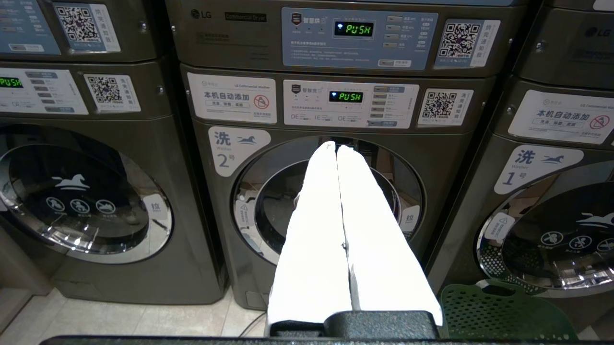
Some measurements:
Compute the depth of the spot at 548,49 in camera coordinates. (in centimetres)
58.5
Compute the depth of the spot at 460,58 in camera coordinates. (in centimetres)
60.7
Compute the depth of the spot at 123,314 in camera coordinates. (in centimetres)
124.1
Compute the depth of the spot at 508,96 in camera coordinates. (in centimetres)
66.8
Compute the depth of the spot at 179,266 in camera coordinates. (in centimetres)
110.0
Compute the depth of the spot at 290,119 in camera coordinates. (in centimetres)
69.7
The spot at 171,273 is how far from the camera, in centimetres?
112.7
